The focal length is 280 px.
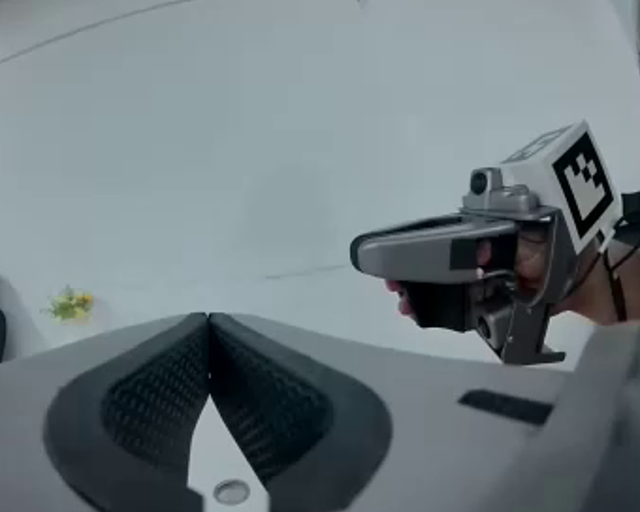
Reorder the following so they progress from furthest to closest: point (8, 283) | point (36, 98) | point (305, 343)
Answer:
point (8, 283)
point (36, 98)
point (305, 343)

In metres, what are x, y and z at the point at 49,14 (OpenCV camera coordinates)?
(-1.101, -1.019, 0.538)

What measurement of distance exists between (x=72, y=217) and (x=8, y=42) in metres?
0.993

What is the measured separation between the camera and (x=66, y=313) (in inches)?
27.03

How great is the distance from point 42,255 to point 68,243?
0.469ft

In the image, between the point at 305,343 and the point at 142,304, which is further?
the point at 142,304

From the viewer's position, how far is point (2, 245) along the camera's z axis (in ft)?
2.263

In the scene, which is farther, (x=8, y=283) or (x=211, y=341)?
(x=8, y=283)

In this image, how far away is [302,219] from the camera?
914 mm

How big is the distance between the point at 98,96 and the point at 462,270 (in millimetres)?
1143

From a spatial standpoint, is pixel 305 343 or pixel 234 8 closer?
pixel 305 343

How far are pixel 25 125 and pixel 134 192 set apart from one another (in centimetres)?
61.8

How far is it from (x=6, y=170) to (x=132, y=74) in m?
0.699

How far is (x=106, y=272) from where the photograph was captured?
80.5 cm

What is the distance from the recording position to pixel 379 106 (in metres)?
0.918

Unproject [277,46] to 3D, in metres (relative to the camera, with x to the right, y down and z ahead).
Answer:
(-0.099, -0.714, 0.809)

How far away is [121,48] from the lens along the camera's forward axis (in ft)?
2.208

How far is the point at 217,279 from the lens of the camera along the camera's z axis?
2.905 ft

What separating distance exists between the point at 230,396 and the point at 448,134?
1119 mm

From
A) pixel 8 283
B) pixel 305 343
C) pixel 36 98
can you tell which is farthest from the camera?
pixel 8 283

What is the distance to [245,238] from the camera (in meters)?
0.885

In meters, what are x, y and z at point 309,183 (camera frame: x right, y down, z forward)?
(-0.026, -0.227, 0.902)

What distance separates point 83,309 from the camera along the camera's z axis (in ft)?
2.424
